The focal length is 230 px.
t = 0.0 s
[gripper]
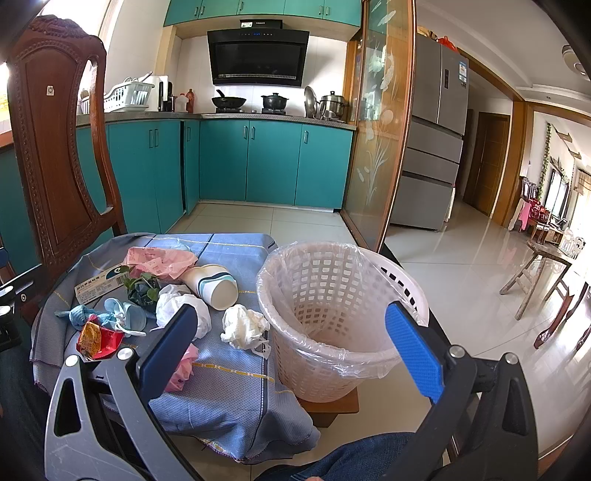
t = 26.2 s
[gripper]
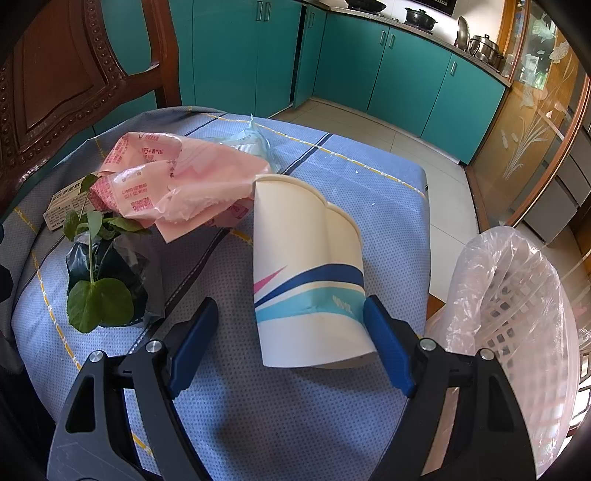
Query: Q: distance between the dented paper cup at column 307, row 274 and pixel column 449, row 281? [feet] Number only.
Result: 2.8
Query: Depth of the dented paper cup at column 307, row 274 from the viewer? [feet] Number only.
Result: 0.3
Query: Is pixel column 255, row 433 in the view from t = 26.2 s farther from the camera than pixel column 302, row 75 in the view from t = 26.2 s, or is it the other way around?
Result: pixel column 302, row 75 in the view from t = 26.2 s
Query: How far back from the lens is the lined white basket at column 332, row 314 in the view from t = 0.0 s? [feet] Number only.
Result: 1.7
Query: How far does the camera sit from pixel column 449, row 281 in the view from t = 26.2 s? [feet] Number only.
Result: 2.3
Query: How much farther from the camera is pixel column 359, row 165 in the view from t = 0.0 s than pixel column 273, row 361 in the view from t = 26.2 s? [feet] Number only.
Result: 5.0
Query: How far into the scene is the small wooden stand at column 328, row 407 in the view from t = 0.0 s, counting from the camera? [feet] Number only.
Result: 1.2
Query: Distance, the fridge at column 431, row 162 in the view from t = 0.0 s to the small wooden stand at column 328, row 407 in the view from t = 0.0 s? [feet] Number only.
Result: 6.5
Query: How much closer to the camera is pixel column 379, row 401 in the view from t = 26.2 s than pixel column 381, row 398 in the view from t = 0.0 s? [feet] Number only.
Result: 1.6
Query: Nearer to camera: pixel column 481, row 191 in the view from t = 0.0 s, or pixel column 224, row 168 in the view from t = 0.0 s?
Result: pixel column 224, row 168 in the view from t = 0.0 s
